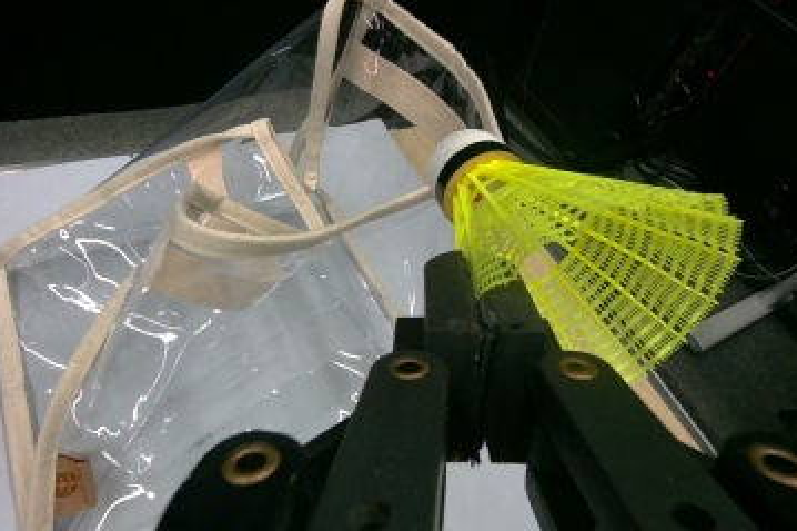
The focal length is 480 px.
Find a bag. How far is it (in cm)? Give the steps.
Location: (198, 298)
Edges: (9, 454), (485, 97)
Apparent size = sqrt((485 - 9)**2 + (454 - 97)**2) = 595 px
True size ~ 33.0 cm
Distance from the camera = focal length * true size / apparent size = 480 * 33.0 / 595 = 26.6 cm
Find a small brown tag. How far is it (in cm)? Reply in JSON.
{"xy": [74, 485], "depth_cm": 25.0}
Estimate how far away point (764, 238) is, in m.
1.607
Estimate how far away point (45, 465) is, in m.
0.242
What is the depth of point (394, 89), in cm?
32.0
